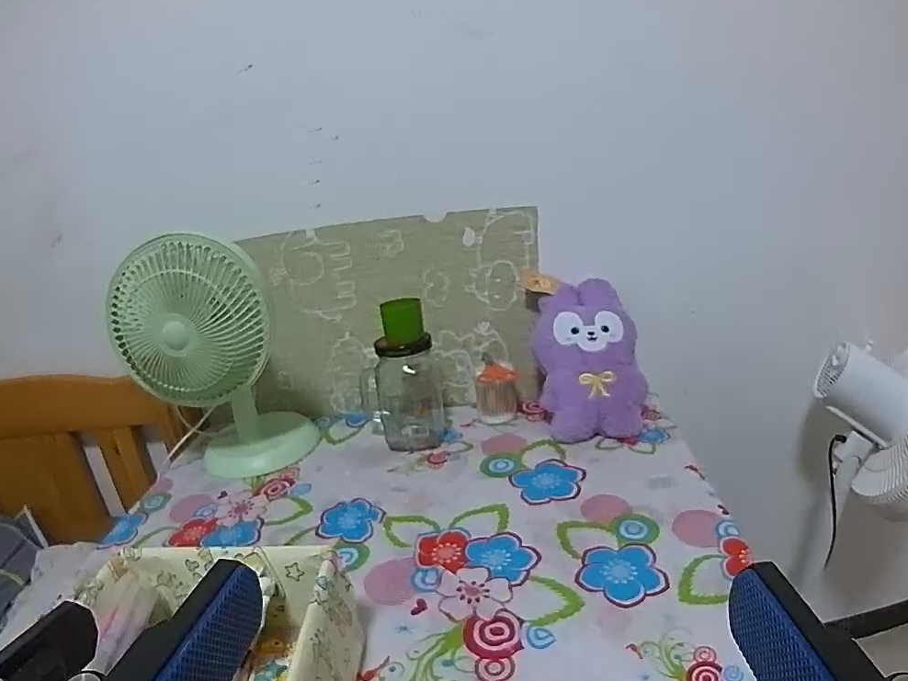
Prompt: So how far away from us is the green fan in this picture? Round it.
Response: 56 centimetres

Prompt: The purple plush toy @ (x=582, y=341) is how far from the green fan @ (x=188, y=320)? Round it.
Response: 48 centimetres

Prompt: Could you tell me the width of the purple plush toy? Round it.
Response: 12 centimetres

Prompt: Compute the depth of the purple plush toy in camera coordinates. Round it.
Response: 71 centimetres

